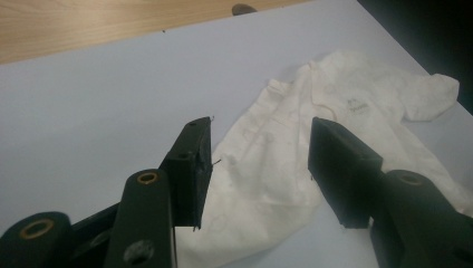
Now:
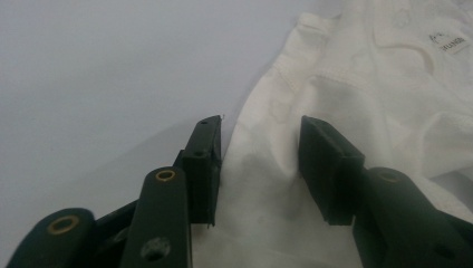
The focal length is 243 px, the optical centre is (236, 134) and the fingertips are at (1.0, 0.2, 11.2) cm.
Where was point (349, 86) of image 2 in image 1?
[286, 127]
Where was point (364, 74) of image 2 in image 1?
[293, 122]
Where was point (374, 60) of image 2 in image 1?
[300, 115]
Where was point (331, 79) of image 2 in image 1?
[278, 122]
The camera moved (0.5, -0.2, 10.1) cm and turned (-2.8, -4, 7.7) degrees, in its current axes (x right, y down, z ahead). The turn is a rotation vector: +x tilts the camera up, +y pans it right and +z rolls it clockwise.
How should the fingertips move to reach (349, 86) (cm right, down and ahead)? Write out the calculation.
In image 1: (286, 127)
Lens distortion: small
Corrected for the turn = (286, 127) rotated by (2.8, 4, -7.7) degrees = (302, 107)
Disparity in x = 302 - 349 = -47 px
Pixels from centre = 302 - 236 = 66 px
Depth = (focal length · move right - pixels from centre · move ahead) / disparity = (243 · 0.5 - 66 · 10.1) / (-47) = (121.5 - 666.6) / (-47) = -545.1 / (-47) = 11.6 cm
Right of the camera = (x - centre x) · depth / focal length = (349 - 236) · 11.6 / 243 = 5.4 cm
Down from the camera = (y - centre y) · depth / focal length = (86 - 134) · 11.6 / 243 = -2.3 cm
Offset = (right, down, depth) - fingertips = (5.4, -2.3, 11.6) - (1.0, 0.2, 11.2) = (4.4, -2.5, 0.4) cm
Between the fingers? no
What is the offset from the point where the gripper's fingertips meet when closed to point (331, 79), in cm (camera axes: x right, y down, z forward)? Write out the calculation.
In image 1: (278, 122)
Lens distortion: small
Corrected for the turn = (278, 122) rotated by (2.8, 4, -7.7) degrees = (293, 103)
Disparity in x = 293 - 331 = -38 px
Pixels from centre = 293 - 236 = 57 px
Depth = (focal length · move right - pixels from centre · move ahead) / disparity = (243 · 0.5 - 57 · 10.1) / (-38) = (121.5 - 575.7) / (-38) = -454.2 / (-38) = 12.0 cm
Right of the camera = (x - centre x) · depth / focal length = (331 - 236) · 12.0 / 243 = 4.7 cm
Down from the camera = (y - centre y) · depth / focal length = (79 - 134) · 12.0 / 243 = -2.7 cm
Offset = (right, down, depth) - fingertips = (4.7, -2.7, 12.0) - (1.0, 0.2, 11.2) = (3.7, -2.9, 0.8) cm
Between the fingers? no
